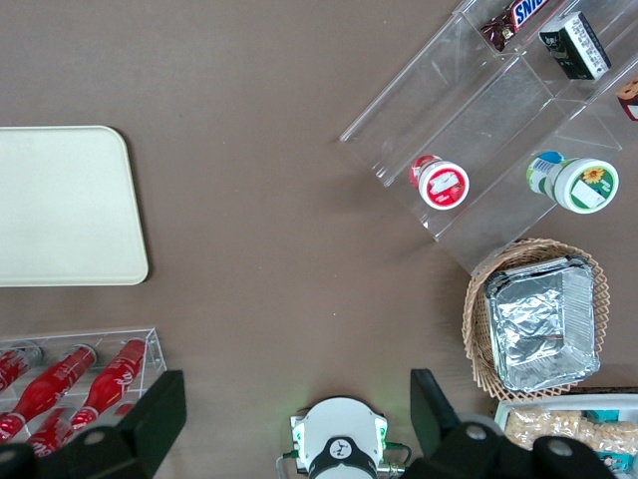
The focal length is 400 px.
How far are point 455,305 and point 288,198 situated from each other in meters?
0.340

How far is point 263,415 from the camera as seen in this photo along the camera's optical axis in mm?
759

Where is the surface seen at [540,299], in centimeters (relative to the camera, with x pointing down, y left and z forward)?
(9.5, -32.2, 59.3)

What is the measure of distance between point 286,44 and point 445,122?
251 millimetres

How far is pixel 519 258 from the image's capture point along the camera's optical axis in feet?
1.996

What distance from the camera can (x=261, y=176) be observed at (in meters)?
0.608

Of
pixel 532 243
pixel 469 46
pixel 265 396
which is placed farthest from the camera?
pixel 265 396

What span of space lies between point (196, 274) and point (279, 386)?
262 millimetres

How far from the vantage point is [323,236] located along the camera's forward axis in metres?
0.638

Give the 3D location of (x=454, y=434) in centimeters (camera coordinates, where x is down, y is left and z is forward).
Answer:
(5.0, -3.2, 9.9)

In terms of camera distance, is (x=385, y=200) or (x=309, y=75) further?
(x=385, y=200)

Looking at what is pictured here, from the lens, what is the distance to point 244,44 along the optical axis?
550 mm

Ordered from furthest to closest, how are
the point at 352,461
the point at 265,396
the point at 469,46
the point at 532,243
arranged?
the point at 265,396, the point at 352,461, the point at 532,243, the point at 469,46

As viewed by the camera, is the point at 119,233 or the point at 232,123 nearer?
the point at 232,123

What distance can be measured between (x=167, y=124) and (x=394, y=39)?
34.5 cm

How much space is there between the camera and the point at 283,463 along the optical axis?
0.799m

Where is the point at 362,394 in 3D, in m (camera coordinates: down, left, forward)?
(0.297, -0.070, 0.745)

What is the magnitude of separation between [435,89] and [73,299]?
680mm

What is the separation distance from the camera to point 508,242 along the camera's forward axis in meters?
0.571

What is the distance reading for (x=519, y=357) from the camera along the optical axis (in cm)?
61.4

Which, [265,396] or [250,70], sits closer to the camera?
[250,70]

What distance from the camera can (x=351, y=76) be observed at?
56.3 centimetres

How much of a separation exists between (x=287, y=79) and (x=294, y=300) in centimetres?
35.3
